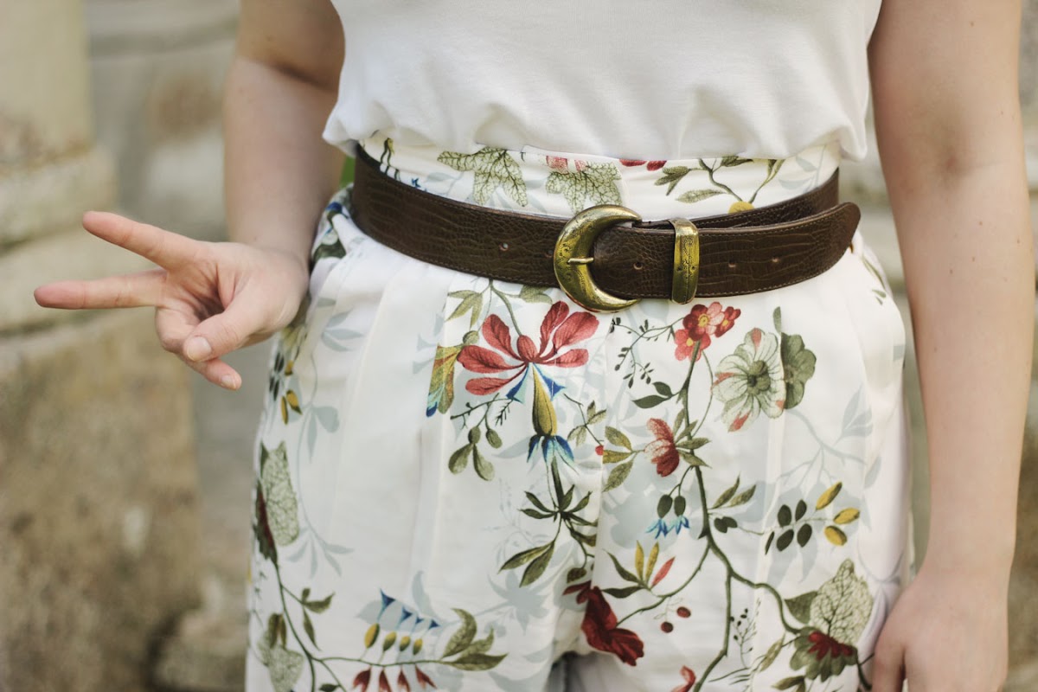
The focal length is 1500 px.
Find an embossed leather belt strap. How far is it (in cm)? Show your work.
Position in the image: (618, 250)
Edges: (356, 221), (842, 254)
Size in the image = sqrt((842 - 356)^2 + (254 - 221)^2) = 487 px
True size ≈ 30.8 cm
Depth = focal length * true size / size in the image = 1500 * 30.8 / 487 = 94.9 cm
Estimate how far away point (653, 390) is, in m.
0.940
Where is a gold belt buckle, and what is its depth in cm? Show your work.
Position in the image: (582, 258)
Edges: (554, 256), (699, 259)
Size in the image = sqrt((699 - 554)^2 + (259 - 256)^2) = 145 px
True size ≈ 8.9 cm
Depth = focal length * true size / size in the image = 1500 * 8.9 / 145 = 92.1 cm
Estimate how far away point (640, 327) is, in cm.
94.3
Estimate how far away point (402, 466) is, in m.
0.973
